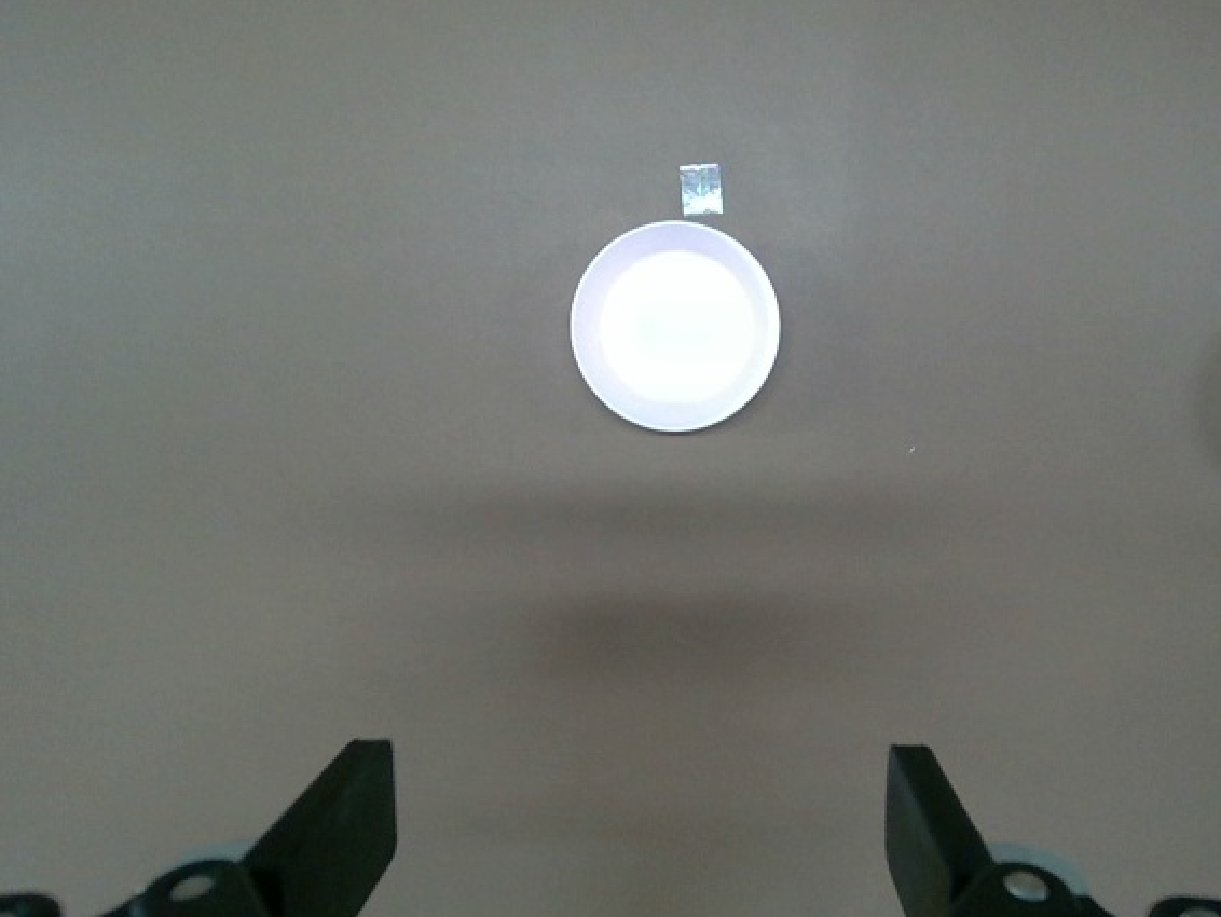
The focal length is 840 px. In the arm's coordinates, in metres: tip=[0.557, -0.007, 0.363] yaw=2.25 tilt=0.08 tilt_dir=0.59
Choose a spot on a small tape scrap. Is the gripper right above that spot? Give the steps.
Small tape scrap: at (702, 190)
Spot straight below the gripper: (684, 447)
Error right in the image ≈ 0.013 m
Error up in the image ≈ 0.158 m
Image right, in the arm's axes = (cos(yaw), sin(yaw)) = (cos(2.25), sin(2.25)) = (-0.628, 0.778)
Image up, in the arm's axes = (-sin(yaw), cos(yaw)) = (-0.778, -0.628)
Move = error right × image right + error up × image up = 0.013 × (-0.628, 0.778) + 0.158 × (-0.778, -0.628) = (-0.131, -0.089) m
Goal = tip + move = (0.557, -0.007) + (-0.131, -0.089) = (0.426, -0.096) m
Distance to move = √((-0.131)² + (-0.089)²) = 0.158 m
Lined up (within 0.02 m)? 0.158 ≥ 0.02, so no
